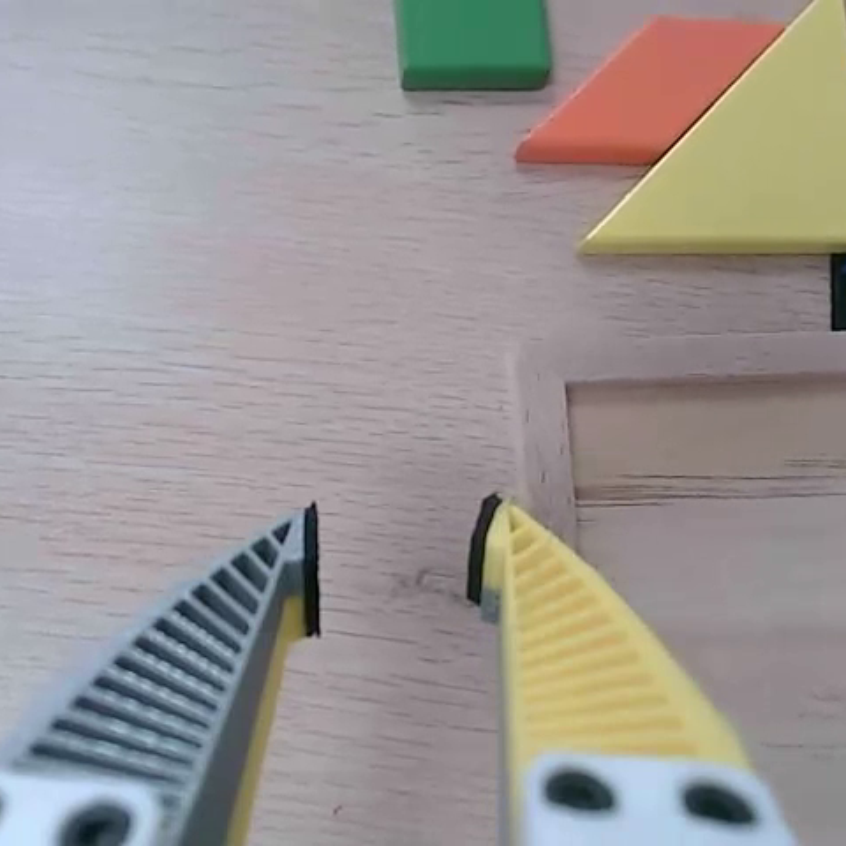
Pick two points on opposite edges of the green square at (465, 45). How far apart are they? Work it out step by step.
Actual size ≈ 3.6 cm
Endpoints: (397, 45), (550, 45)
Size in the image = 550 - 397 = 153 px
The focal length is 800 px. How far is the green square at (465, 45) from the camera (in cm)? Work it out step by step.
Depth = focal length · actual size / size in the image = 800 · 3.6 / 153 = 18.8 cm
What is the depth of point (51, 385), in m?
0.172
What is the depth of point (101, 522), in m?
0.168
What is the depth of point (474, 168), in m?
0.187
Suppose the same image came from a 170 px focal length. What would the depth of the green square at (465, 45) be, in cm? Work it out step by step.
Depth = focal length · actual size / size in the image = 170 · 3.6 / 153 = 4.0 cm
